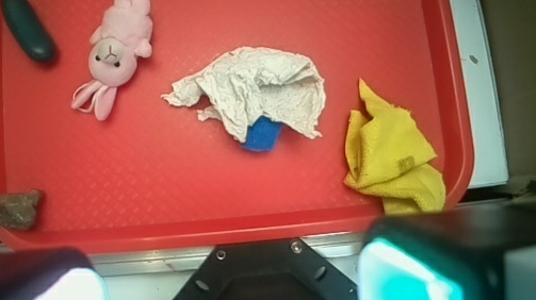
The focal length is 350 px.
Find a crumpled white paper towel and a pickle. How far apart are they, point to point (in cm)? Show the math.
Crumpled white paper towel: pixel (254, 92), depth ≈ 27.6 cm
Pickle: pixel (29, 26), depth ≈ 29.6 cm
Offset across the image ≈ 20.4 cm
Depth offset = 29.6 - 27.6 = 2.0 cm
Distance = √(offset across the image² + depth offset²) = √(20.4² + 2.0²) = 20.5 cm
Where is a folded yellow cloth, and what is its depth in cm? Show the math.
Location: (392, 156)
Opposite edges: (345, 146), (432, 146)
Apparent size = 432 - 345 = 87 px
Real size ≈ 7.1 cm
Depth = focal length × real size / apparent size = 350 × 7.1 / 87 = 28.6 cm
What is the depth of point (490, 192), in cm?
31.0
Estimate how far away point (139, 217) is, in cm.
29.6
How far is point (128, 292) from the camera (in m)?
0.30
